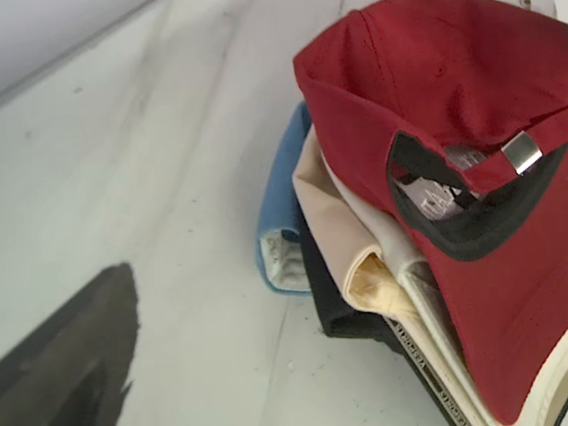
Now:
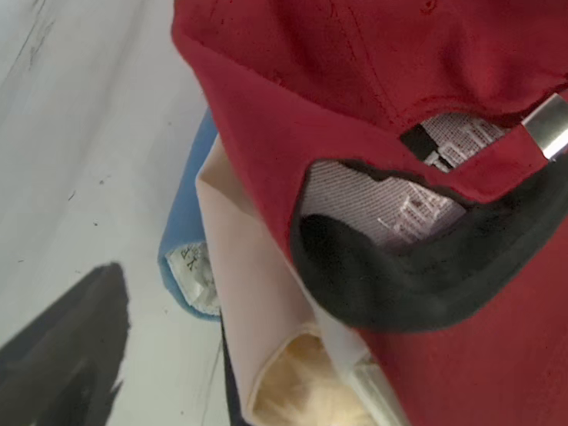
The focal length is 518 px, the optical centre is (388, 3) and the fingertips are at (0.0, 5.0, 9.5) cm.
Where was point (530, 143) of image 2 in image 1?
[507, 163]
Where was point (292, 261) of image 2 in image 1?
[368, 204]
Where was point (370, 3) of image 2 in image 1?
[403, 67]
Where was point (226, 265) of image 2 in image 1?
[319, 217]
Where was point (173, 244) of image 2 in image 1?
[265, 230]
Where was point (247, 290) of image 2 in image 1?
[342, 231]
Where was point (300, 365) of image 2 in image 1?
[370, 275]
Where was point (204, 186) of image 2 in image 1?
[296, 178]
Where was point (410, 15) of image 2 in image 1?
[427, 77]
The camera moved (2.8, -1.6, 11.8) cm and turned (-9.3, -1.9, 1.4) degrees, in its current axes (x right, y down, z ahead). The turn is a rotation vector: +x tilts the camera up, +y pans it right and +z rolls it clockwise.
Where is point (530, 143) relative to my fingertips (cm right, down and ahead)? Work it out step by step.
Match in image 1: (507, 163)
Lens distortion: small, but non-square pixels can throw off triangulation
Depth by eye ≈ 20.7 cm
Right of the camera ≈ 5.7 cm
Down from the camera ≈ 5.2 cm
Offset = (right, down, depth) - fingertips = (5.7, 5.2, 20.7) - (0.0, 5.0, 9.5) = (5.7, 0.2, 11.2) cm
Between the fingers? no
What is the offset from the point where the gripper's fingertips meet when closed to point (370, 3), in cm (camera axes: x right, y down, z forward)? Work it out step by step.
Match in image 1: (403, 67)
Lens distortion: small
With the camera's turn undone = (403, 67) rotated by (9.3, 1.9, -1.4) degrees = (421, -18)
Disparity in x = 421 - 370 = 51 px
Pixels from centre = 421 - 388 = 33 px
Depth = (focal length · move right - pixels from centre · move ahead) / disparity = (518 · 2.8 - 33 · 11.8) / 51 = (1450.4 - 389.4) / 51 = 1061 / 51 = 20.8 cm
Right of the camera = (x - centre x) · depth / focal length = (370 - 388) · 20.8 / 518 = -0.7 cm
Down from the camera = (y - centre y) · depth / focal length = (3 - 3) · 20.8 / 518 = 0.0 cm
Offset = (right, down, depth) - fingertips = (-0.7, 0.0, 20.8) - (0.0, 5.0, 9.5) = (-0.7, -5.0, 11.3) cm
Between the fingers? no
